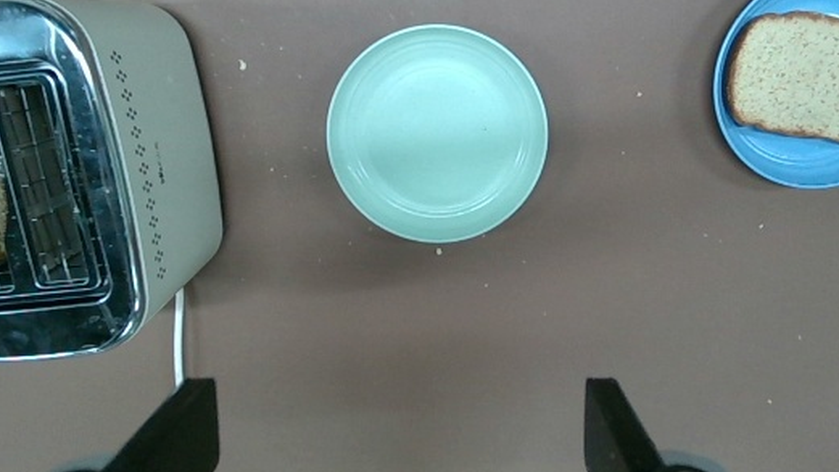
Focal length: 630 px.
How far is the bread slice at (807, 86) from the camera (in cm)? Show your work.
Actual size ≈ 10.7 cm
Opposite edges: (800, 135), (819, 14)
Apparent size = √((819 - 800)² + (135 - 14)²) = 122 px
Distance from the camera = focal length × actual size / apparent size = 630 × 10.7 / 122 = 55.3 cm
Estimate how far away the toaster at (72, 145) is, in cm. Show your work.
Actual size ≈ 24.4 cm
Opposite edges: (72, 0), (72, 355)
Apparent size = 355 - 0 = 355 px
Distance from the camera = focal length × actual size / apparent size = 630 × 24.4 / 355 = 43.3 cm
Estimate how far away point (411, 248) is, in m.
0.611
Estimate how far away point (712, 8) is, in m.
0.563
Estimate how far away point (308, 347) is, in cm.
63.3
